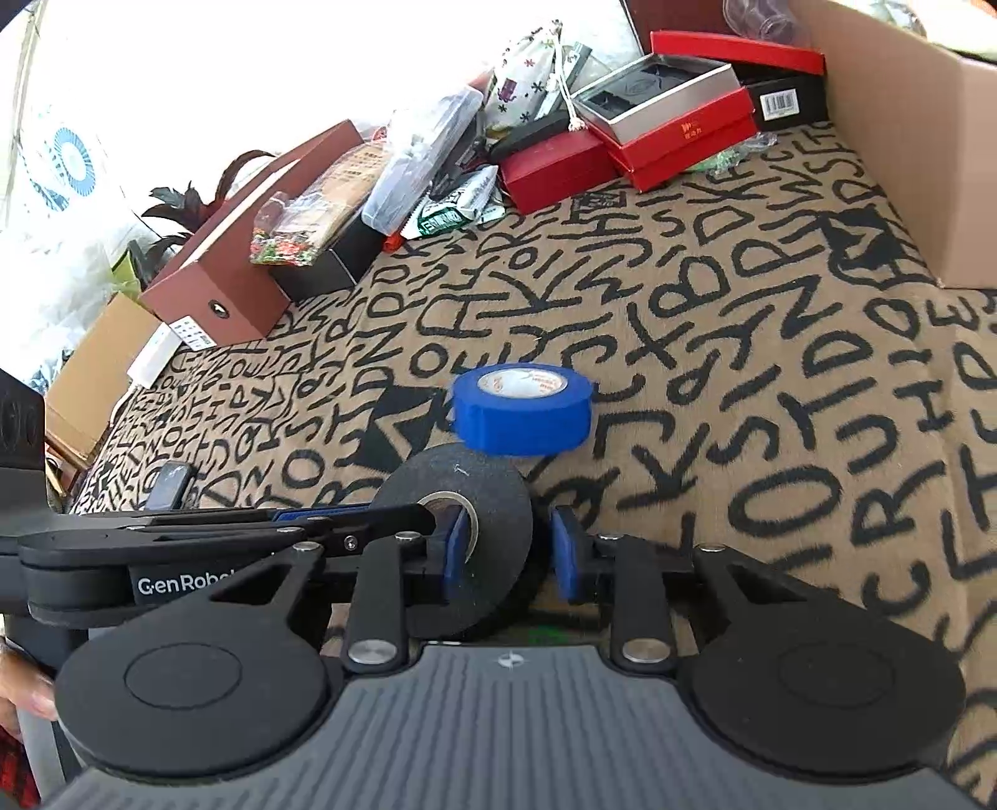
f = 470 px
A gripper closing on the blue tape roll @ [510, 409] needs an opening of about 2.0 inches.
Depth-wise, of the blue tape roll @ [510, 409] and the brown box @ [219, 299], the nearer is the blue tape roll.
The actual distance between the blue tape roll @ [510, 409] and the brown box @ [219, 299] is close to 14.2 inches.
